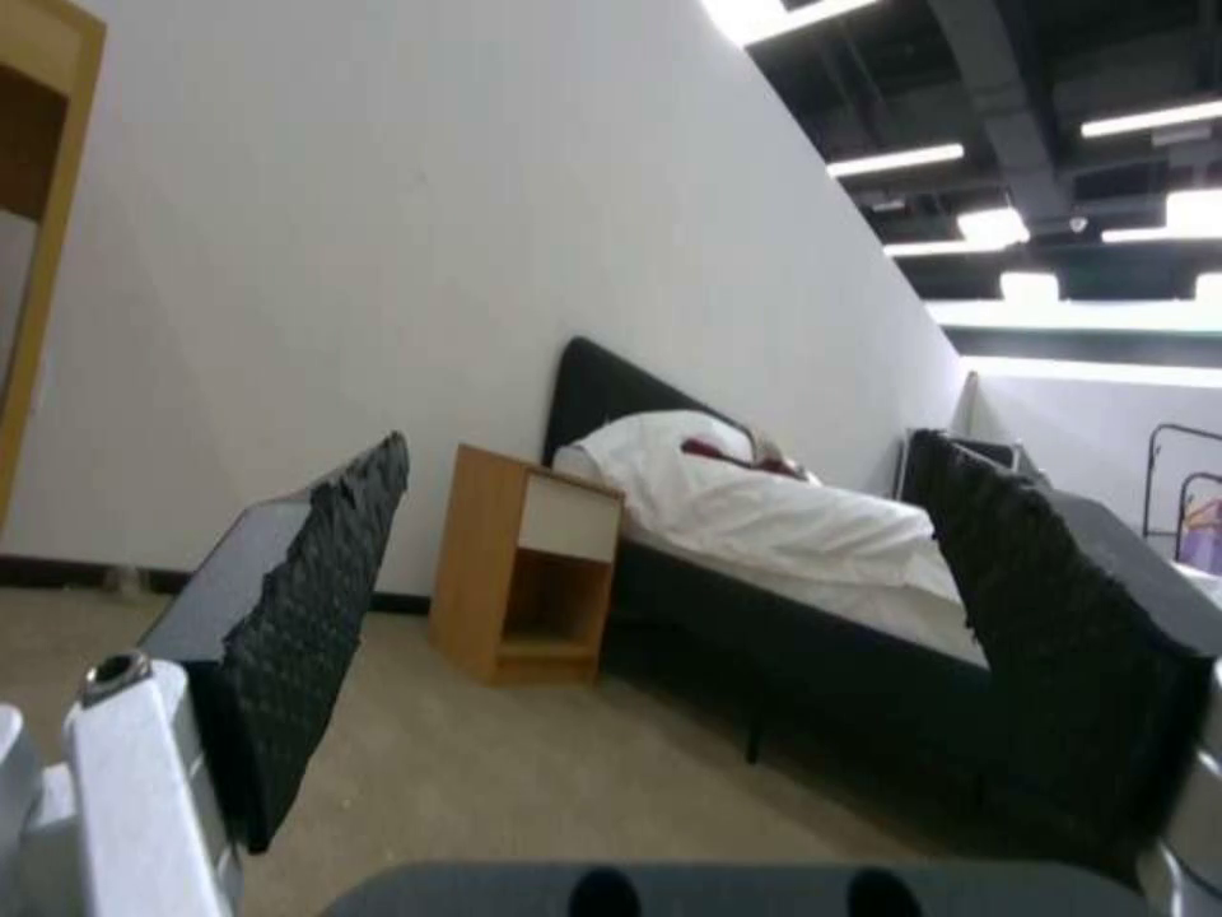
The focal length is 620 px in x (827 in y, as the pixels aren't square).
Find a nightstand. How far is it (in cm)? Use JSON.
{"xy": [532, 533], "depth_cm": 149.0}
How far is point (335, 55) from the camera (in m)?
1.580
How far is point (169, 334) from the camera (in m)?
1.391
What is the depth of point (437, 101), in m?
1.779
